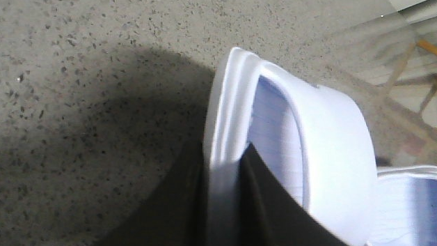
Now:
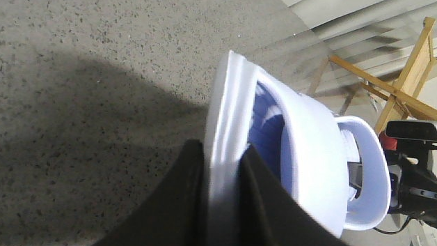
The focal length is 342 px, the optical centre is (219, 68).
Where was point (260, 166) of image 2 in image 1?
on the gripper
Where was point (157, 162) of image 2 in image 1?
hidden
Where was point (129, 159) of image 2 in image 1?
hidden
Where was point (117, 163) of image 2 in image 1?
hidden
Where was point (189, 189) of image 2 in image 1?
on the gripper
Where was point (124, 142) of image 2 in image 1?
hidden
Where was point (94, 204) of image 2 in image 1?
hidden
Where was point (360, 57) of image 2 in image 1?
out of view
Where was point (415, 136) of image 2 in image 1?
out of view
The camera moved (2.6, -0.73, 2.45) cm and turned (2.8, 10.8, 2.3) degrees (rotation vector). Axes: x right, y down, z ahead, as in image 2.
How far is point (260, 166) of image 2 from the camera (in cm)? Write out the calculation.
Same point in image 1: it moves with the camera, so can't triangulate
Depth ≈ 9.5 cm
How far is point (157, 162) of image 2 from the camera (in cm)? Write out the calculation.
Same point in image 1: hidden, so can't triangulate
Depth ≈ 25.0 cm
